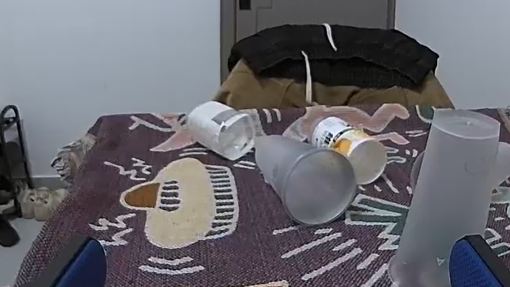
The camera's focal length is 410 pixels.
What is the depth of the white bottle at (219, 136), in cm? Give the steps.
True size ≈ 7.3 cm
Endpoints: (215, 153), (228, 106)
Size in pixels = √((228 - 215)² + (153 - 106)²) = 49 px
Depth = focal length × true size / size in pixels = 410 × 7.3 / 49 = 61.1 cm
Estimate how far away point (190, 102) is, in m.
1.972
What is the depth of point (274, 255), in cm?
38.1
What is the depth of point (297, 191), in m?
0.422
